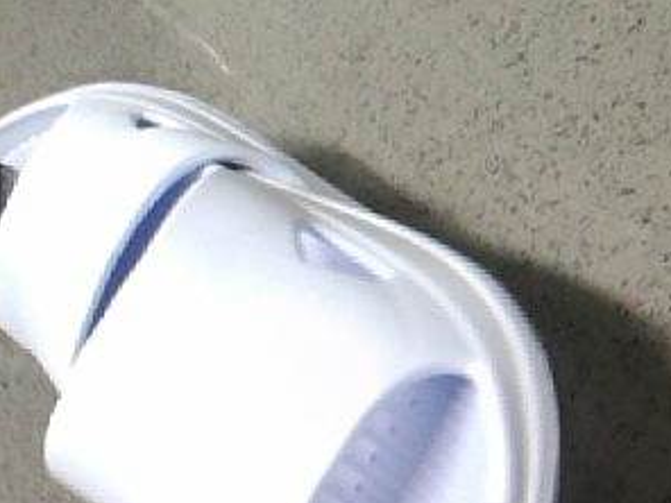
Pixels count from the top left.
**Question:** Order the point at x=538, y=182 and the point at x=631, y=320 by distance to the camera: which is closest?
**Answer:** The point at x=631, y=320.

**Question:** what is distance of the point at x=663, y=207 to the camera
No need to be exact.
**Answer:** About 309 millimeters.

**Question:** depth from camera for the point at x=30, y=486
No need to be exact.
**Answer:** About 456 millimeters.

